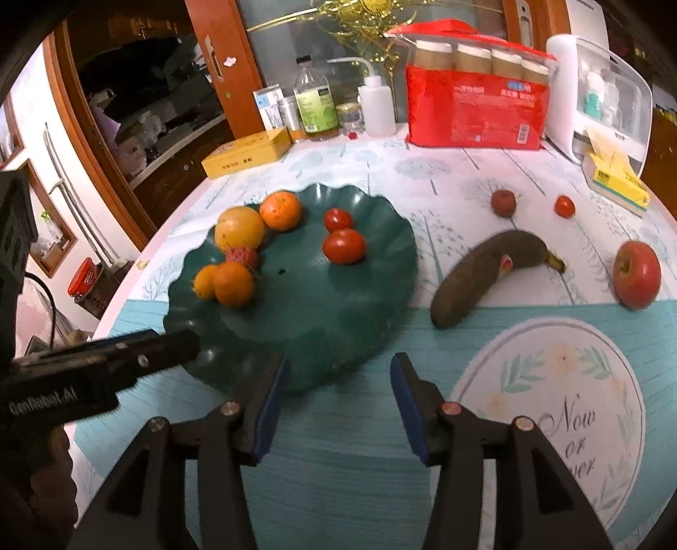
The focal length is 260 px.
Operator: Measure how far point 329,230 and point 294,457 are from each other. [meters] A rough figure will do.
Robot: 0.20 meters
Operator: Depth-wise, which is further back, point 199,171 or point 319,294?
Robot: point 199,171
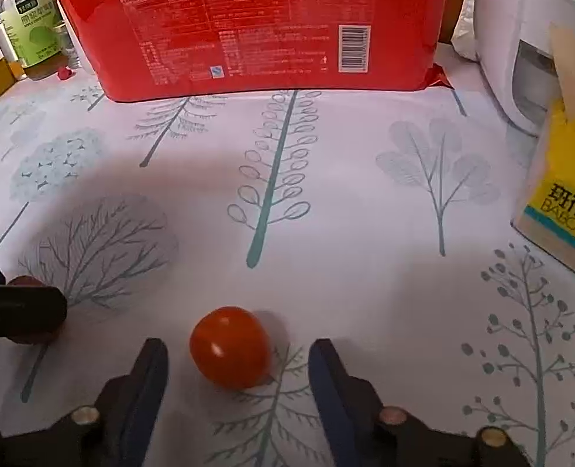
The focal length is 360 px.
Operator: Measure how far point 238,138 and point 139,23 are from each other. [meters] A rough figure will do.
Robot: 0.11 meters
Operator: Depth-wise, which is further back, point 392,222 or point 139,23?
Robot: point 139,23
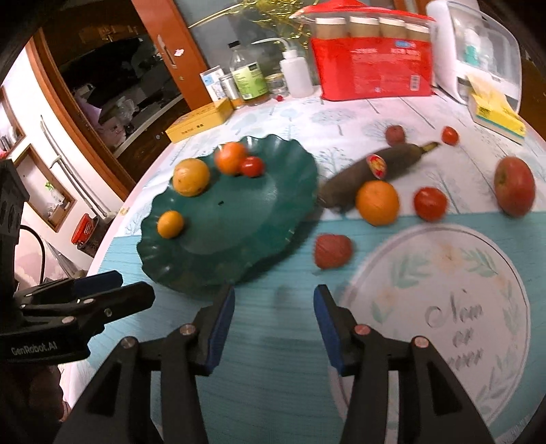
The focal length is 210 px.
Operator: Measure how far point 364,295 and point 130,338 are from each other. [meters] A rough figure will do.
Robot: 0.15 meters
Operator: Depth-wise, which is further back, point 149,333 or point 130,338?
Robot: point 149,333
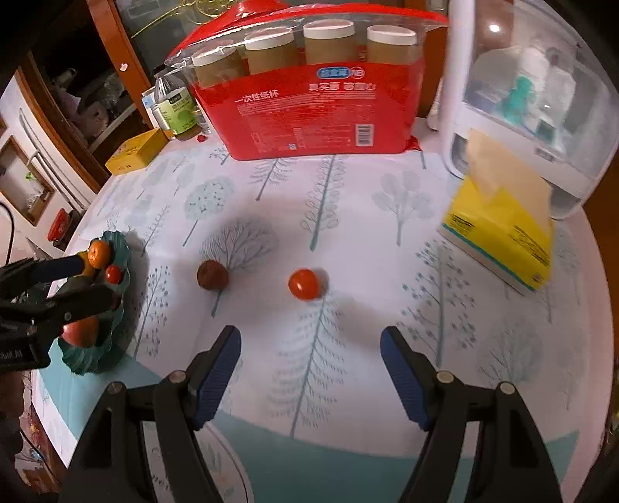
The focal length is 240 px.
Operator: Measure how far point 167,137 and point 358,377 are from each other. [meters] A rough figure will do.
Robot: 0.63 meters
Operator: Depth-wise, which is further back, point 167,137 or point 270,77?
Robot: point 167,137
